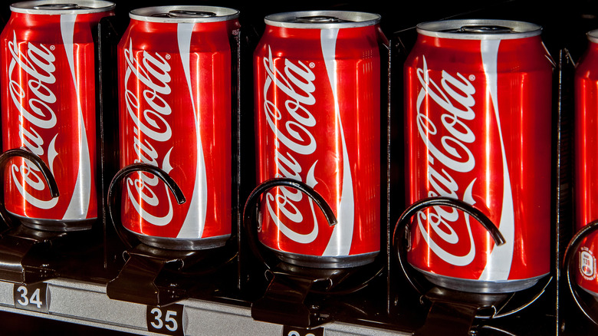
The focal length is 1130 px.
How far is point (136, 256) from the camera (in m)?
0.540
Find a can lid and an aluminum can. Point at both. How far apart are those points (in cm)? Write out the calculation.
Can lid: pixel (478, 30), depth ≈ 50.4 cm
Aluminum can: pixel (480, 153), depth ≈ 47.4 cm
Difference in the image plane ≈ 5.5 cm
Depth difference = 50.4 − 47.4 = 3.0 cm
Distance = √(difference in the image plane² + depth difference²) = √(5.5² + 3.0²) = 6.3 cm
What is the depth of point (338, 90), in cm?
49.5
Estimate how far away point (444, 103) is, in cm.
47.6
